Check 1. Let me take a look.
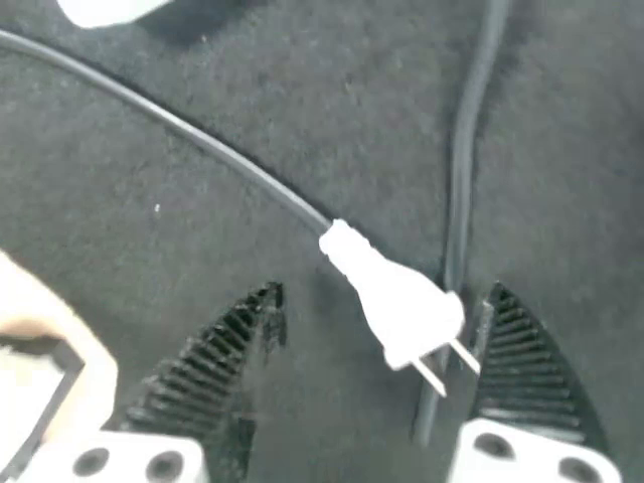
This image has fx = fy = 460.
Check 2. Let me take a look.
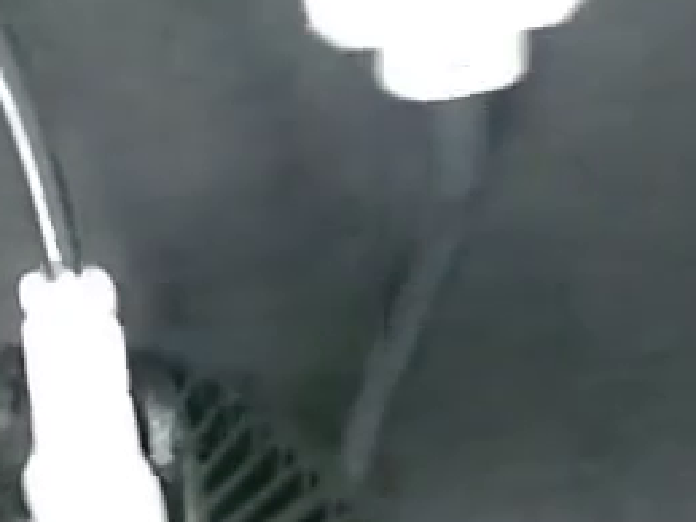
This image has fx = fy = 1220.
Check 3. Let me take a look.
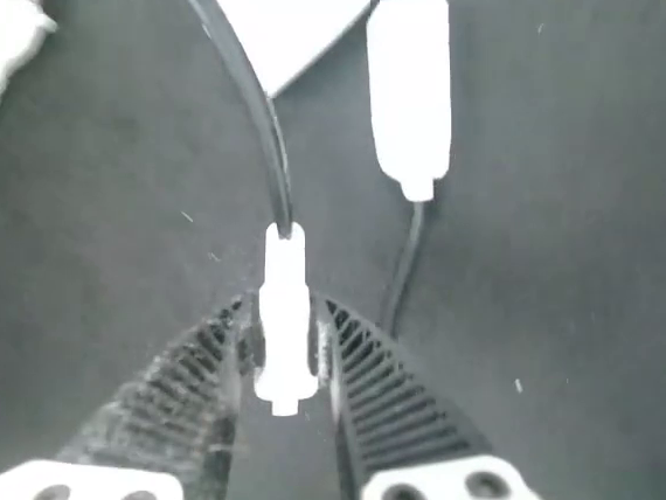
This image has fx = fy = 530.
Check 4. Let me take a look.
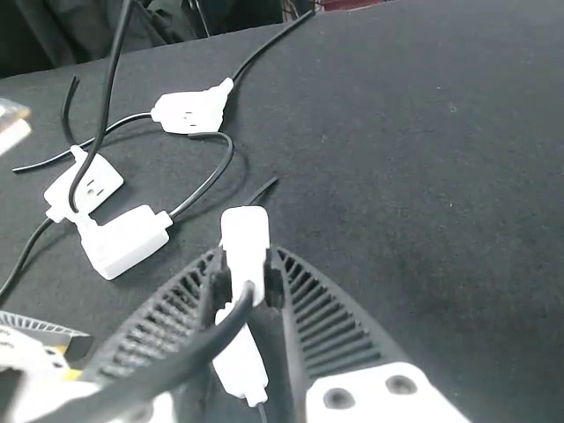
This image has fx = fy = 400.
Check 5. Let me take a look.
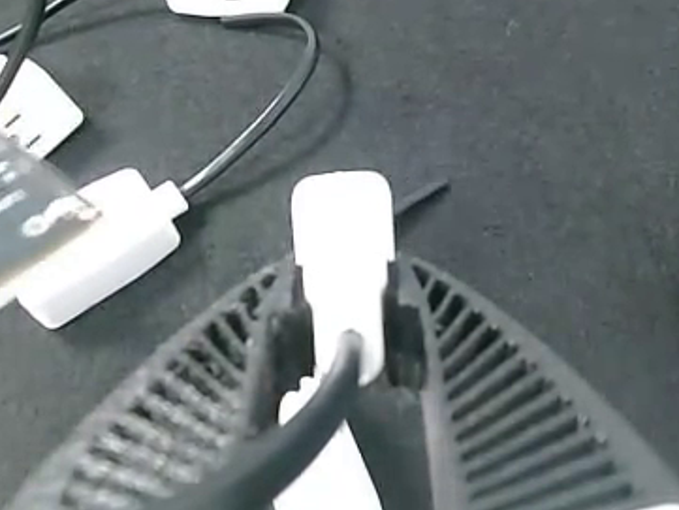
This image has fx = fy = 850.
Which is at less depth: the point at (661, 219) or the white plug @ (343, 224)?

The white plug @ (343, 224).

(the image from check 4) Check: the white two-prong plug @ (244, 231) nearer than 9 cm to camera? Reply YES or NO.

NO.

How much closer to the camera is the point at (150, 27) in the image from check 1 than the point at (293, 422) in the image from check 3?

10.1 cm.

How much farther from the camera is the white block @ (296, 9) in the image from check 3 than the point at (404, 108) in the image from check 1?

4.8 cm.

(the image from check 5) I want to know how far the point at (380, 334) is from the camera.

Roughly 12.7 cm.

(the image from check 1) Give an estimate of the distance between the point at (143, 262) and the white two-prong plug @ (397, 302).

Roughly 7.5 cm.

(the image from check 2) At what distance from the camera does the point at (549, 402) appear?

Roughly 14.8 cm.

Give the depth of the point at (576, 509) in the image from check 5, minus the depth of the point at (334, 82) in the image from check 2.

-4.3 cm.

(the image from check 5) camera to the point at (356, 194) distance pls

Roughly 13.3 cm.

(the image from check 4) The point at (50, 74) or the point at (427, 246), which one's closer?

The point at (427, 246).

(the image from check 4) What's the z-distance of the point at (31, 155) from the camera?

Roughly 35.2 cm.

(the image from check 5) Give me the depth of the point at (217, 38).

Roughly 32.2 cm.

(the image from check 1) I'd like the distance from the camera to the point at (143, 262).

Roughly 13.5 cm.

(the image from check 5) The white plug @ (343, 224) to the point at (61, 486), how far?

Roughly 5.7 cm.

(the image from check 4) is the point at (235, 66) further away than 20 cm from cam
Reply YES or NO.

YES.

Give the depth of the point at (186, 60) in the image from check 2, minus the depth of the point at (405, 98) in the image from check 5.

-16.0 cm.

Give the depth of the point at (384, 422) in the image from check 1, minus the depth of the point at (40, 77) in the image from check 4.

-26.8 cm.

